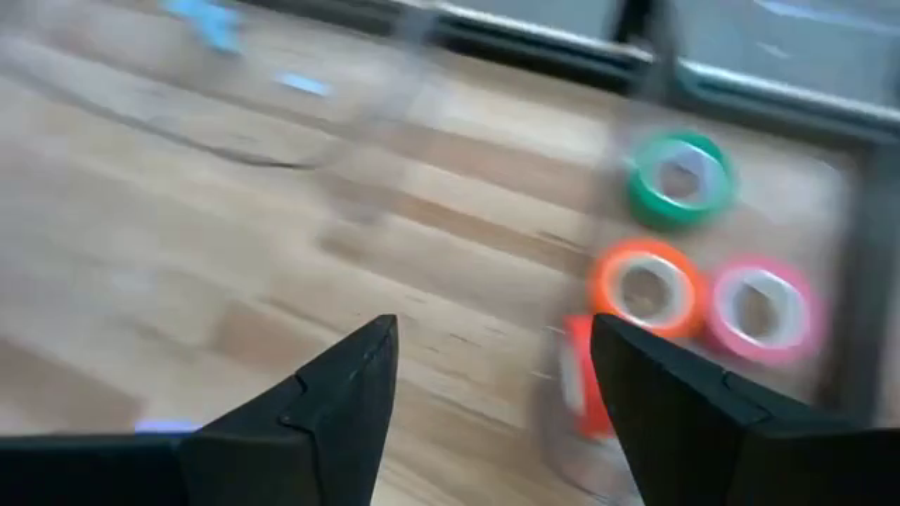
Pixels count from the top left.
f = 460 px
(1) width of the pink roll @ column 779, row 345?
Solution: 5.7 centimeters.
(2) The green roll @ column 682, row 176: how wide?
Solution: 6.2 centimeters.
(3) The pink roll @ column 779, row 345 is how far from the camera?
Solution: 24.6 centimeters.
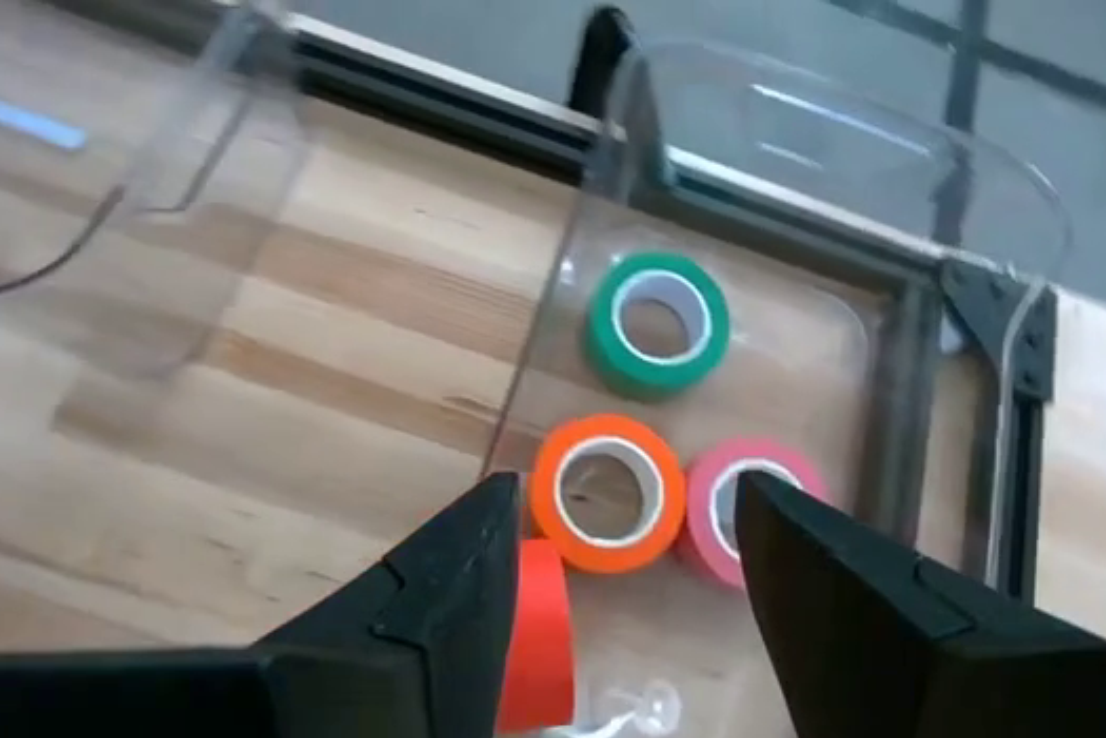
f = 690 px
(4) The orange tape roll @ column 614, row 435 is how far from the camera?
Solution: 27.1 centimeters.
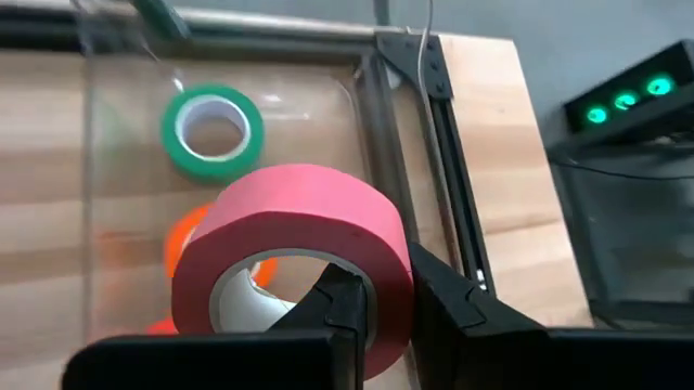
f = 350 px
(5) The green roll @ column 206, row 102 is how far from the camera?
Solution: 22.0 centimeters.
